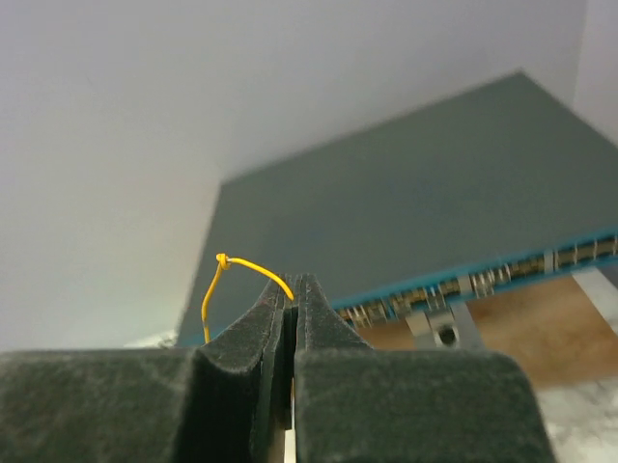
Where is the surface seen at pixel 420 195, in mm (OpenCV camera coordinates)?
(111, -39, 387)

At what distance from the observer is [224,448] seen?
48 millimetres

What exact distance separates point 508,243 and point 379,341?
361 millimetres

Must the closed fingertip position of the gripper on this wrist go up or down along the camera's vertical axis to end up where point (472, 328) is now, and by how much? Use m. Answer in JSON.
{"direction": "down", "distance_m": 0.127}

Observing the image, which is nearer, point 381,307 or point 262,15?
point 381,307

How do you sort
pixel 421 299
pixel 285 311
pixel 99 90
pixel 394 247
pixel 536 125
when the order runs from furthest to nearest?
pixel 99 90
pixel 536 125
pixel 394 247
pixel 421 299
pixel 285 311

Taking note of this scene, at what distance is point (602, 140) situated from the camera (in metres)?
0.342

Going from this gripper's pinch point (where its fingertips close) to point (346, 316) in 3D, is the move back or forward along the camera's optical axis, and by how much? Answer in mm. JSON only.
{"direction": "forward", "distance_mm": 189}

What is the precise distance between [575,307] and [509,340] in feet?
0.373

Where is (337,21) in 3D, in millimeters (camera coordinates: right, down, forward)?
(32, -259, 459)

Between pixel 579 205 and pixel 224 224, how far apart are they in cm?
38.2

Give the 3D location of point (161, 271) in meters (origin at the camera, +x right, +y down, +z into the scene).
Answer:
(-0.276, 0.070, 0.695)

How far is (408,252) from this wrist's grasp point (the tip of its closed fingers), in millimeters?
212

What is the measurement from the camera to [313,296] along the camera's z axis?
0.381 ft

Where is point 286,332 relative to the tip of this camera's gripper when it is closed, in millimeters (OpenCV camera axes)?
(0, 4, -57)

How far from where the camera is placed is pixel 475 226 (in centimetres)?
33.0

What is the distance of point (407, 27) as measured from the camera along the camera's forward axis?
473 millimetres

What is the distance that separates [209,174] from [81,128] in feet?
0.580

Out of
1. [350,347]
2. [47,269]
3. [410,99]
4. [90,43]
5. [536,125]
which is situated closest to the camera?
[350,347]

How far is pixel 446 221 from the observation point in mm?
347

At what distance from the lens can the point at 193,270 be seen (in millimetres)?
704

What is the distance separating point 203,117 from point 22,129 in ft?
0.773

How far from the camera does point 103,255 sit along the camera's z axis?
25.70 inches

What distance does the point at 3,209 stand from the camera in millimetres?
568

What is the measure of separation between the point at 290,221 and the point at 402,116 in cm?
21.8

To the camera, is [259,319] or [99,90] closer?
[259,319]

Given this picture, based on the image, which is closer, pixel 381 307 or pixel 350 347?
pixel 350 347
